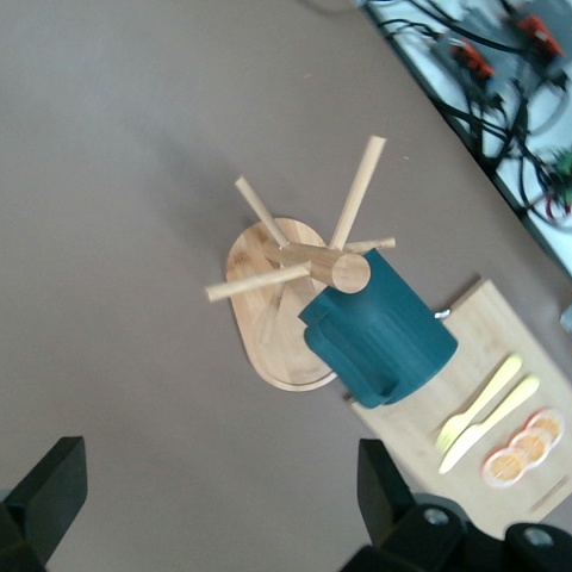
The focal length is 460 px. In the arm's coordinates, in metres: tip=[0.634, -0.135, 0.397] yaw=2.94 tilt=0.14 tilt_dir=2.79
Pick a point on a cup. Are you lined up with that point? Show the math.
Cup: at (378, 334)
Going straight down, the gripper lands at: (197, 307)
Error right in the picture ~ 0.121 m
Error up in the picture ~ 0.013 m, ignoring height (the point only appears below the landing spot because of the viewpoint)
Picture right, in the arm's axes = (cos(yaw), sin(yaw)) = (cos(2.94), sin(2.94)) = (-0.980, 0.200)
Picture up, in the arm's axes = (-sin(yaw), cos(yaw)) = (-0.200, -0.980)
Move = error right * picture right + error up * picture up = 0.121 * (-0.980, 0.200) + 0.013 * (-0.200, -0.980) = (-0.121, 0.011) m
New position = tip + move = (0.634, -0.135) + (-0.121, 0.011) = (0.513, -0.124) m
Distance to move = sqrt((-0.121)**2 + 0.011**2) = 0.121 m
Lined up (within 0.02 m)? 0.121 >= 0.02, so no
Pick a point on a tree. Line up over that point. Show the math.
Tree: at (265, 298)
Going straight down, the gripper lands at: (197, 307)
Error right in the picture ~ 0.082 m
Error up in the picture ~ 0.011 m
Picture right, in the arm's axes = (cos(yaw), sin(yaw)) = (cos(2.94), sin(2.94)) = (-0.980, 0.200)
Picture up, in the arm's axes = (-sin(yaw), cos(yaw)) = (-0.200, -0.980)
Move = error right * picture right + error up * picture up = 0.082 * (-0.980, 0.200) + 0.011 * (-0.200, -0.980) = (-0.083, 0.006) m
New position = tip + move = (0.634, -0.135) + (-0.083, 0.006) = (0.551, -0.129) m
Distance to move = sqrt((-0.083)**2 + 0.006**2) = 0.083 m
Lined up to begin with (within 0.02 m)? 0.083 >= 0.02, so no
